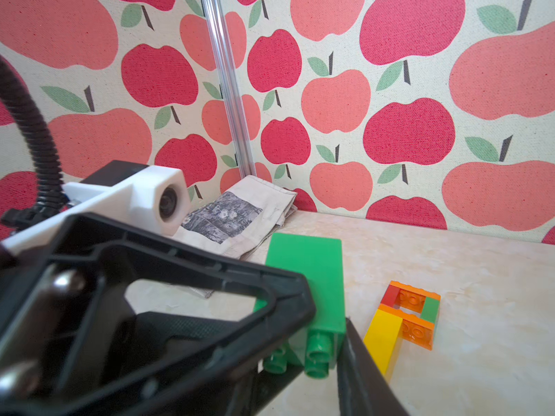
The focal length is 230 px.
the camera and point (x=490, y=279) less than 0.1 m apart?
Nope.
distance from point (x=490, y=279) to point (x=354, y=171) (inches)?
13.2 in.
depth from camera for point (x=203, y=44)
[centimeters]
66.1 cm.
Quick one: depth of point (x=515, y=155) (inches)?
15.2 in.
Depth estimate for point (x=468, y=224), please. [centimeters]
46.9 cm.
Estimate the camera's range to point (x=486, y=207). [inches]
17.4 in.
